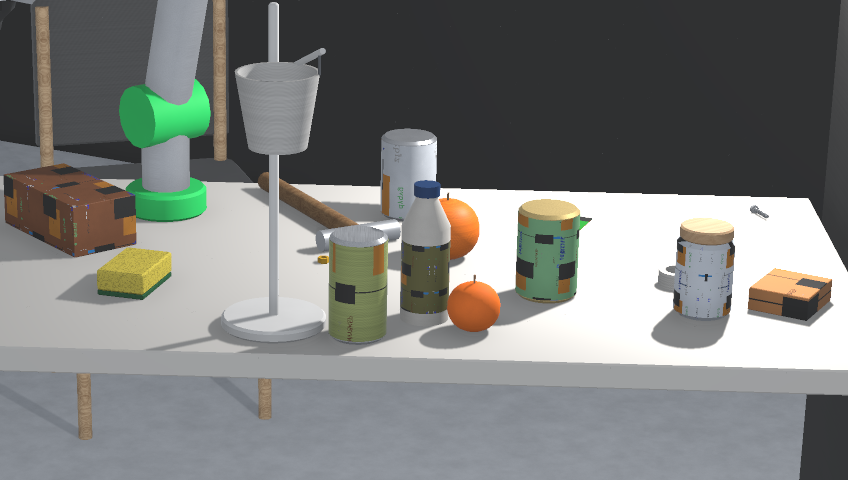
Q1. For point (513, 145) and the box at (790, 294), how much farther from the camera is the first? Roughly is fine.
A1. 3.1 m

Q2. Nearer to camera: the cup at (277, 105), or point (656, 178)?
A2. The cup at (277, 105)

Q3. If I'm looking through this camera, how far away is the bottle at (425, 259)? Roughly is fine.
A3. 2.4 m

